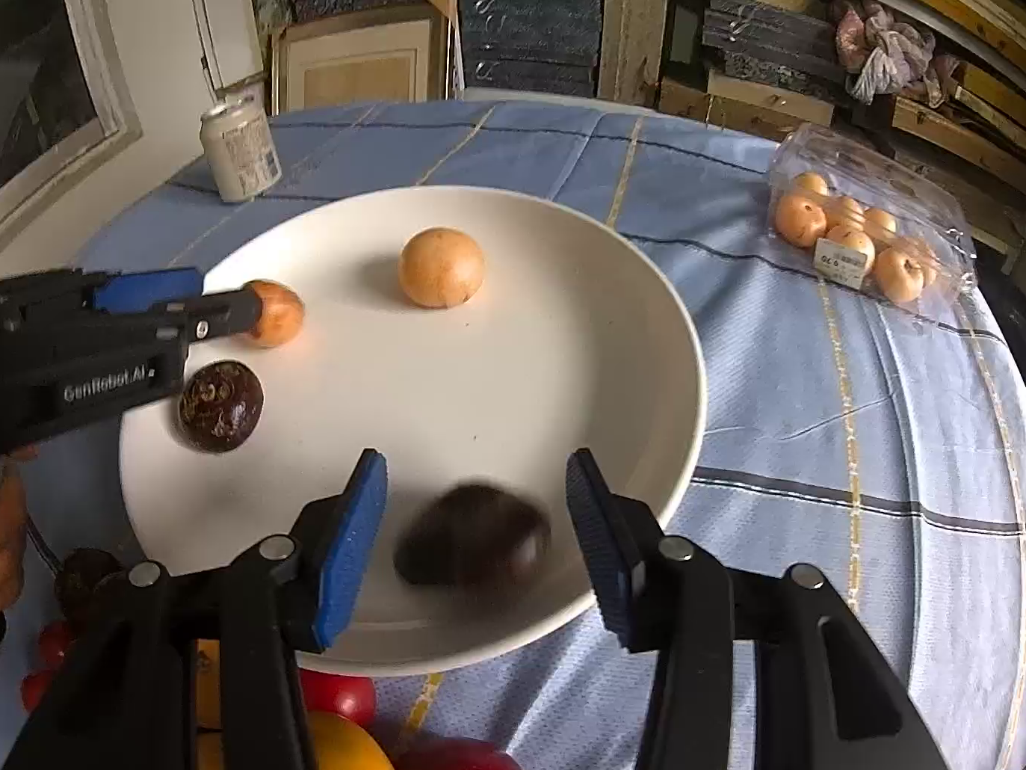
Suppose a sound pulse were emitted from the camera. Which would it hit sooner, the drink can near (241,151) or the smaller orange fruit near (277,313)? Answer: the smaller orange fruit
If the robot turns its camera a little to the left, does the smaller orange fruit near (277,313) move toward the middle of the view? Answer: yes
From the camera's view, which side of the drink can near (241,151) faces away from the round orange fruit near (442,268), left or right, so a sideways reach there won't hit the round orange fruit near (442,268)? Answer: left
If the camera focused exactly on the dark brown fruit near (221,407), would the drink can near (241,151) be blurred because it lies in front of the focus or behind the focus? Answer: behind the focus
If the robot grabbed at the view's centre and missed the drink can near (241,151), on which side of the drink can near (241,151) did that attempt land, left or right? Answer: right
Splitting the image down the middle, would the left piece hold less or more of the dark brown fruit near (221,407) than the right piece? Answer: more
